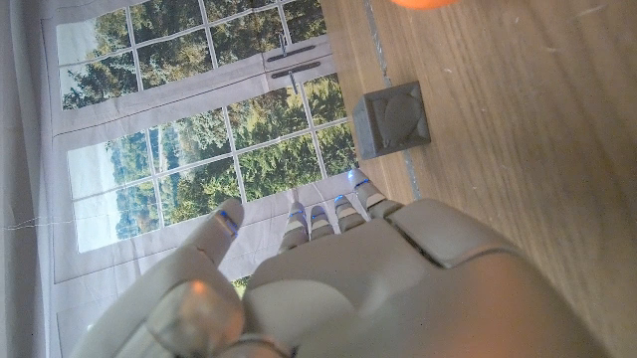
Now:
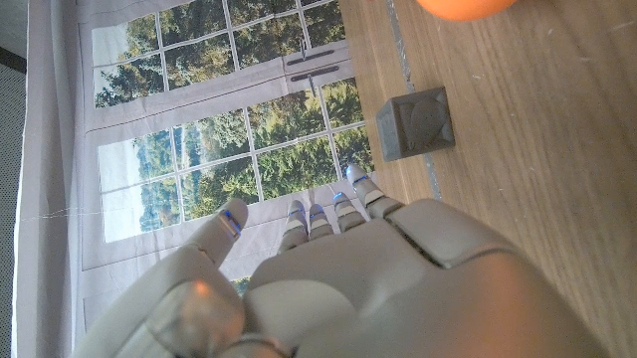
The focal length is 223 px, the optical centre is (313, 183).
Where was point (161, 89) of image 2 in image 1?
[135, 89]
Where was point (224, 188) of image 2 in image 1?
[205, 191]
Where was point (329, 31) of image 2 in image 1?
[310, 26]
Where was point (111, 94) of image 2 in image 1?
[80, 95]
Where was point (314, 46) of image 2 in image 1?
[294, 41]
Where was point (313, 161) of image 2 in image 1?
[296, 160]
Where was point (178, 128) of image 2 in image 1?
[154, 130]
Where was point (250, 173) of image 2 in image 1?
[232, 174]
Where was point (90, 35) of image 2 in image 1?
[54, 32]
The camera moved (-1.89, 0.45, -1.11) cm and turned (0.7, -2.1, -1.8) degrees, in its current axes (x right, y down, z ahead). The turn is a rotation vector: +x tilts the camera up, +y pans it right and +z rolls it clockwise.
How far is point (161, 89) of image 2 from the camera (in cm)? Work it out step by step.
Match in image 1: (135, 89)
Lens distortion: small, but non-square pixels can throw off triangulation
Depth by eye ≈ 60.9 cm
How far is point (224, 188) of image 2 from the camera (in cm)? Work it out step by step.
Match in image 1: (205, 191)
Lens distortion: small
Without the rotation = (205, 191) rotated by (-0.7, 2.1, 1.8) degrees = (215, 190)
Disparity in x = 215 − 224 = -9 px, too small to triangulate
Depth by eye ≈ 55.7 cm
